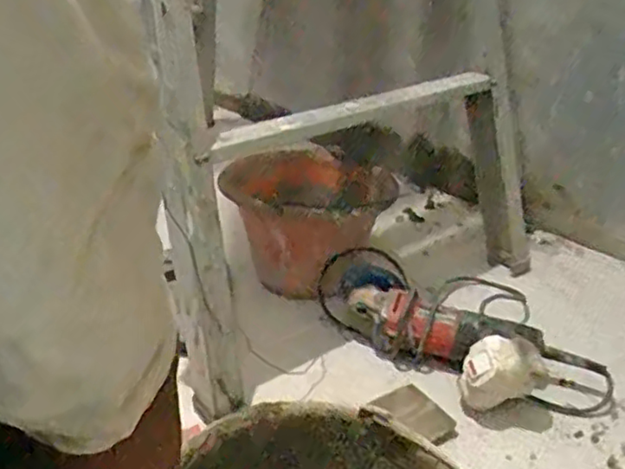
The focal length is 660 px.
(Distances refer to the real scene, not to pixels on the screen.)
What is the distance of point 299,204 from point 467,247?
0.311m

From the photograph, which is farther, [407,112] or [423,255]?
[407,112]

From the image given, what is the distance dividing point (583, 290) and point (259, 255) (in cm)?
50.6

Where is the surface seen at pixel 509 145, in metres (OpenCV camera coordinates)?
(0.324, -0.146, 1.092)

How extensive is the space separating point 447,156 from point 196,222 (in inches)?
25.21

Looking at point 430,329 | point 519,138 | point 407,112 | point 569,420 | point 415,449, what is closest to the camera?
point 415,449

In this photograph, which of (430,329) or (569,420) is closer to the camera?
(569,420)

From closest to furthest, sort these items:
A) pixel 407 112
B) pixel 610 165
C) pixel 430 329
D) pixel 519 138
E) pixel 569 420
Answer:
1. pixel 569 420
2. pixel 430 329
3. pixel 610 165
4. pixel 519 138
5. pixel 407 112

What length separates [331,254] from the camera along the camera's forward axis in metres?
0.929

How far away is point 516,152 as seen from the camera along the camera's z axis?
109.1 cm

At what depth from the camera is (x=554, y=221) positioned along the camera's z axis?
1197mm

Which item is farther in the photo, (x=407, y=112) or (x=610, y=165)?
(x=407, y=112)

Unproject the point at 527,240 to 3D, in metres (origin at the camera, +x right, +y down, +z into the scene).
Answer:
(0.361, 0.011, 1.114)

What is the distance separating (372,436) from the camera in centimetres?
53.0

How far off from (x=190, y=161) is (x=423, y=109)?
62.3cm

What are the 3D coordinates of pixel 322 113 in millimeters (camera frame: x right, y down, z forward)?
(11, -134, 737)

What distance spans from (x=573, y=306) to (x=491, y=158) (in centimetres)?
26.5

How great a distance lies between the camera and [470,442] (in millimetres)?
721

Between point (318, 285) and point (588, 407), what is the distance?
0.370 meters

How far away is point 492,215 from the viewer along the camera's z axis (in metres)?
1.151

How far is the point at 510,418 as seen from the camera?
0.749m

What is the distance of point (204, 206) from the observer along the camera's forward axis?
680mm

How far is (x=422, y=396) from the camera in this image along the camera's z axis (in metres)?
0.770
